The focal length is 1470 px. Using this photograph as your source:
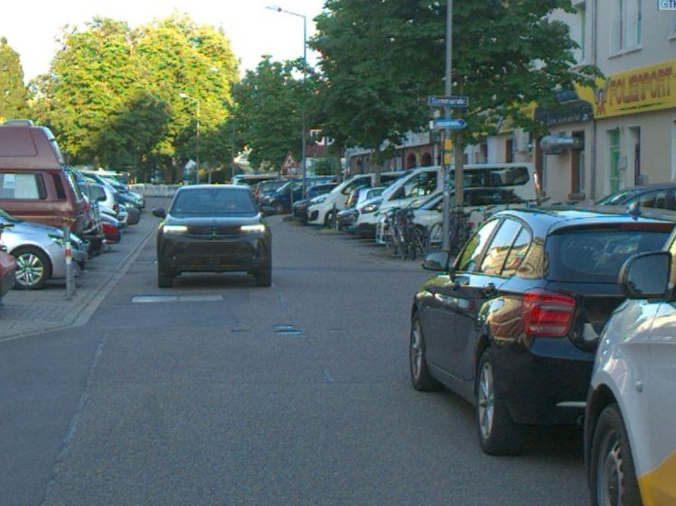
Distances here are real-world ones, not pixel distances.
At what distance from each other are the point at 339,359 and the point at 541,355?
5055 mm

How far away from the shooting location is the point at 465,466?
833cm

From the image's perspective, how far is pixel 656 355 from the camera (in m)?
5.78

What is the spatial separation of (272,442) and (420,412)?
1626mm

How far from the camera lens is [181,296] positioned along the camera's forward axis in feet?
67.8

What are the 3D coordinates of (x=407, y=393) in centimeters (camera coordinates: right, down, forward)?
(51, 101, 1119)

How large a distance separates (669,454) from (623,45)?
1307 inches

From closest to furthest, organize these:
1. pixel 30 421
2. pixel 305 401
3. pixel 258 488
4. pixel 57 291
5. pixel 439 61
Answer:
pixel 258 488, pixel 30 421, pixel 305 401, pixel 57 291, pixel 439 61

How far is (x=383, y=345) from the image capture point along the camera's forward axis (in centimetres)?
1424

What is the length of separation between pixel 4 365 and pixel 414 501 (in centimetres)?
633

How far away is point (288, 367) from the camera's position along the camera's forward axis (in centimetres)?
1267

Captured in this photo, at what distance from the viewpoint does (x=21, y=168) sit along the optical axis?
80.2 ft

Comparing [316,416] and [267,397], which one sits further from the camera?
[267,397]

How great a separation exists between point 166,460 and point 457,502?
1.79 meters

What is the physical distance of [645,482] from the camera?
5.96m

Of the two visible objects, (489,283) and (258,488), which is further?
(489,283)

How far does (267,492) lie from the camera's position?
747 cm

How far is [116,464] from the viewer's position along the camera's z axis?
8.15 m

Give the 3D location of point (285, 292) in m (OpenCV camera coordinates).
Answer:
(-0.76, 0.55, 21.12)

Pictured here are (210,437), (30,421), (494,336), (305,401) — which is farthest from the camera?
(305,401)

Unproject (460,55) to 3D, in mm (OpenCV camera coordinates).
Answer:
(2762, -4251, 33192)

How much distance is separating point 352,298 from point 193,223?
3.40 metres

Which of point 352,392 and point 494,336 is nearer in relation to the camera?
point 494,336
